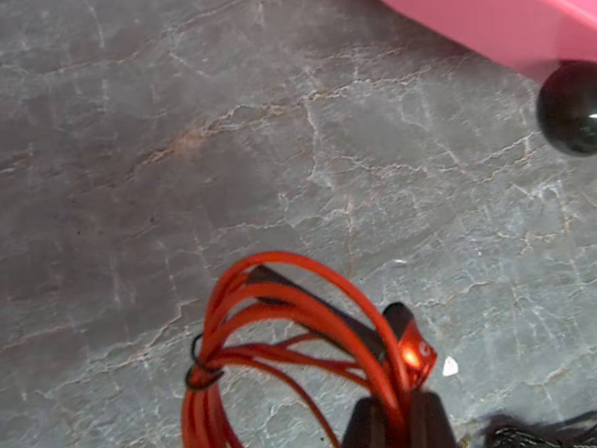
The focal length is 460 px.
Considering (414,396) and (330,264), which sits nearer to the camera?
(414,396)

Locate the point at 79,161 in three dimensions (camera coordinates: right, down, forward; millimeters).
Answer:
(-95, -29, 234)

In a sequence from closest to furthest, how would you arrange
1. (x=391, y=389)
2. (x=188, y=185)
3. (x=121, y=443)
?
(x=391, y=389), (x=121, y=443), (x=188, y=185)

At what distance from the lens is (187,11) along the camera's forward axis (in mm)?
253

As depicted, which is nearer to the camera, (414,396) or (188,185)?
(414,396)

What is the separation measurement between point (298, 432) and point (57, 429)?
0.093 metres

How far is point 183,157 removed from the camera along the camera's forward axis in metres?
0.240

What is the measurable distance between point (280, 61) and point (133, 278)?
0.123m

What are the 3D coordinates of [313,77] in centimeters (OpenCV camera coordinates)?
(1.0, -7.7, 25.6)

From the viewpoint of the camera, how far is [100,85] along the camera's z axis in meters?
0.241

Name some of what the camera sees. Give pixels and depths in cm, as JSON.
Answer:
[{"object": "red earphone coil", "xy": [206, 437], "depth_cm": 11.2}]

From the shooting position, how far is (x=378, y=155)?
0.253 meters

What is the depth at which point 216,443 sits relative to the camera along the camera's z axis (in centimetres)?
11.2

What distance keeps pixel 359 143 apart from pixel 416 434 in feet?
0.610

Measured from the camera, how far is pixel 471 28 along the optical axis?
14.3cm

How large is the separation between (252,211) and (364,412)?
157 millimetres

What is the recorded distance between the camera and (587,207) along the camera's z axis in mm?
264

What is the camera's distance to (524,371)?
0.242m
